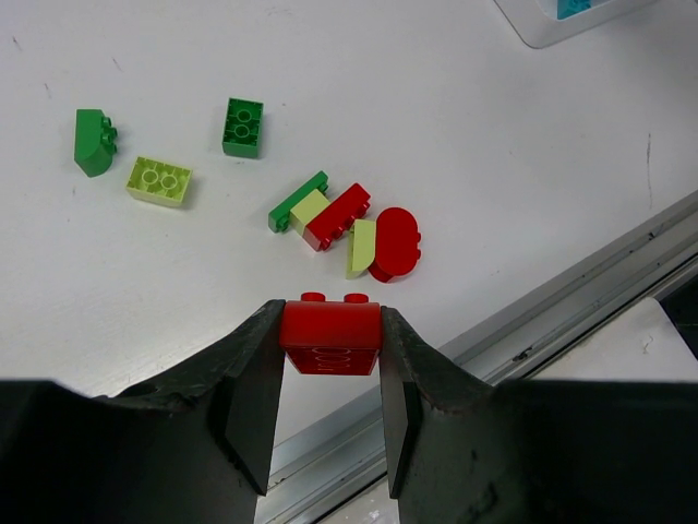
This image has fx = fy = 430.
(1) How far apart, point to point, are the point at [226, 129] and the legos at [339, 218]?
Solution: Somewhere around 13.3 centimeters.
(2) If I'm looking through this camera, how far away is the legos at [339, 218]?
Solution: I'd estimate 37.0 centimeters.
(3) What depth does the camera see the point at [240, 155] at?
Solution: The depth is 39.8 centimeters.
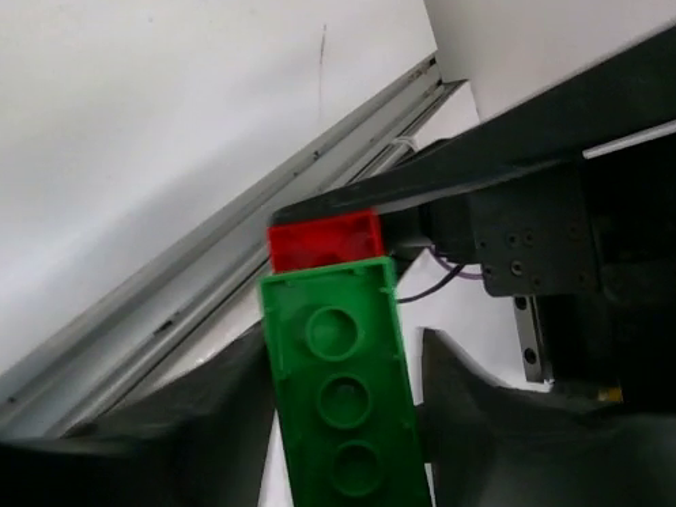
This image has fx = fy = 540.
(4) How far apart, point to point, are the point at [310, 83] and the green studded plastic brick at [347, 413]?
Solution: Somewhere around 42.7 centimeters.
(5) If I'm looking through this camera, how far away is the green studded plastic brick at [347, 413]?
Solution: I'd estimate 12.3 centimeters.
(6) What depth does the camera see the point at [282, 237] at?
Solution: The depth is 15.4 centimeters.
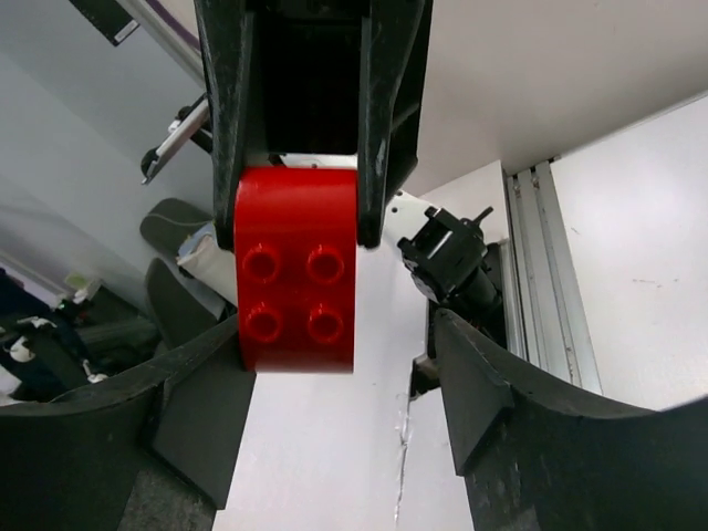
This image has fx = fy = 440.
(7) How far apart, point to point, are the point at [44, 91] and the studded brick at [297, 271]?
Solution: Somewhere around 274.1 centimeters.
(8) If I'm looking through this camera, how far away is the studded brick at [297, 271]?
Solution: I'd estimate 11.1 centimeters.
(9) What depth does the camera see the point at [44, 91] at?
Solution: The depth is 216.6 centimeters.
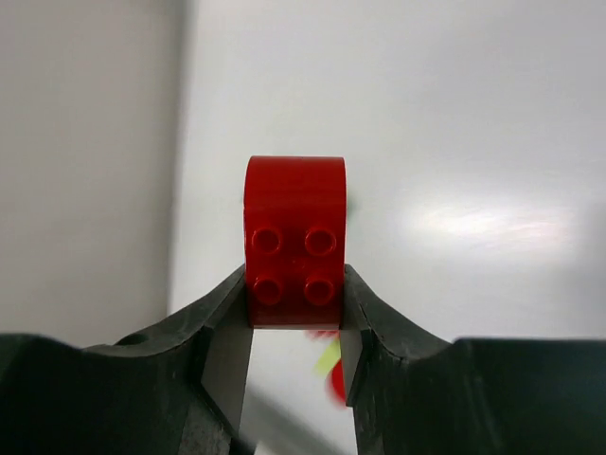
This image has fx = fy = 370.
(10) How far apart, point to point, are the point at [443, 44] and the point at [171, 68]?
Solution: Somewhere around 65.5 centimeters.
(11) If I'm looking through this camera, how far away is the point at [295, 253]?
Solution: I'd estimate 11.6 centimeters.
(12) What depth does the camera see the red lego at [295, 227] at?
Solution: The depth is 11.4 centimeters.
